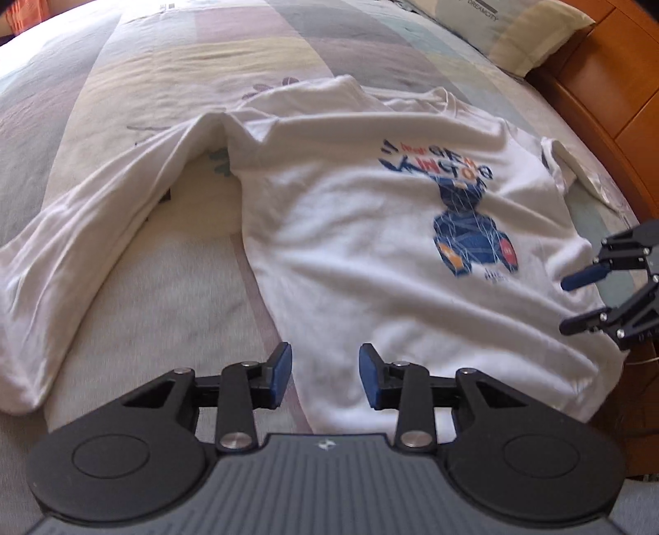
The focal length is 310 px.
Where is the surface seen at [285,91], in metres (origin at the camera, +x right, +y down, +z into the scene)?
(-0.044, -0.200, 0.285)

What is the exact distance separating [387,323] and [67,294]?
0.230 m

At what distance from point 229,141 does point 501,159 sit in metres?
0.339

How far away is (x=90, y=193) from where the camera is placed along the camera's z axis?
201 millimetres

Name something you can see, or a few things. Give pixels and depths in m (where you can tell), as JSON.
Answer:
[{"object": "white long-sleeved shirt", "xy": [350, 246], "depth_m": 0.237}, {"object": "pillow", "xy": [519, 32]}, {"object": "bedspread", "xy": [144, 82], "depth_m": 0.285}]

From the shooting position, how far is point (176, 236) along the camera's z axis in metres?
0.211

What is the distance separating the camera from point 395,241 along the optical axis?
0.813ft

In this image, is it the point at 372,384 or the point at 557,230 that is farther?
the point at 557,230

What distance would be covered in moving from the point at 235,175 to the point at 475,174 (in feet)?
0.842

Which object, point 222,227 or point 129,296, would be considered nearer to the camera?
point 129,296

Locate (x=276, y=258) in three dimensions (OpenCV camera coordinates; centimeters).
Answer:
(-3.6, -1.4, 22.1)

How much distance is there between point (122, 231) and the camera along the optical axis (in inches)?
7.53

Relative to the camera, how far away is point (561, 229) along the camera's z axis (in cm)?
31.0

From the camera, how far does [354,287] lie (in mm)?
223

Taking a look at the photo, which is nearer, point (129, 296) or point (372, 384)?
point (372, 384)

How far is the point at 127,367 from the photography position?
0.162 metres

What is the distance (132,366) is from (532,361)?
0.314 meters

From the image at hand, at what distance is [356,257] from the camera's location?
23.3 centimetres
